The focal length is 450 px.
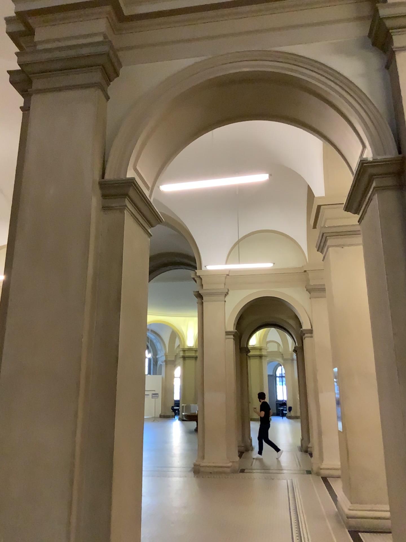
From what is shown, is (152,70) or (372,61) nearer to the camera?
(372,61)

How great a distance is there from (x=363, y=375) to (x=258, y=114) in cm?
231

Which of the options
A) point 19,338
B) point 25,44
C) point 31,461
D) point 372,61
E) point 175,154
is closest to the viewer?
point 31,461

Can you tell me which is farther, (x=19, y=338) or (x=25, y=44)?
(x=25, y=44)

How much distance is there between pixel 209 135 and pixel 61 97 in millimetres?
1361

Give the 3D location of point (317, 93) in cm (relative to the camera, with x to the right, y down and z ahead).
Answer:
(85, -127, 333)

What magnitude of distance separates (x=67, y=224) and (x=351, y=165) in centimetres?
222

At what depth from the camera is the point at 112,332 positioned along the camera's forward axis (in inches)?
119

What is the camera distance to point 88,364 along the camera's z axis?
284cm

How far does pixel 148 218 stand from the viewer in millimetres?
3656

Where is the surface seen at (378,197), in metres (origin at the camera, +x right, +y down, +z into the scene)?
(1.18, -0.46, 3.01)

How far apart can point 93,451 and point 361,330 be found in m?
2.15

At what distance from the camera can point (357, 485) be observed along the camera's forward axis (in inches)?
133

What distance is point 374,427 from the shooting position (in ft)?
10.4

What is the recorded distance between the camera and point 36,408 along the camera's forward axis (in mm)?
2781

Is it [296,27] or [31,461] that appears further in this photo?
[296,27]

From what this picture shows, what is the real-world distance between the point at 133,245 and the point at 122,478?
1572mm

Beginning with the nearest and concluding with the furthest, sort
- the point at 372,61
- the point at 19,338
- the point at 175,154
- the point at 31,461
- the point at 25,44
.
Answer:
the point at 31,461 → the point at 19,338 → the point at 372,61 → the point at 25,44 → the point at 175,154

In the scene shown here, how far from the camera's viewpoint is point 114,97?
11.6 feet

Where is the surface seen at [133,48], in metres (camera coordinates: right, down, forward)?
(-0.55, -1.74, 3.62)

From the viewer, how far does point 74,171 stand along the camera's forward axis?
3.19m

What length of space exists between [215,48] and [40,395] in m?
2.83

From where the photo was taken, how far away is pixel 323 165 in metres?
4.05
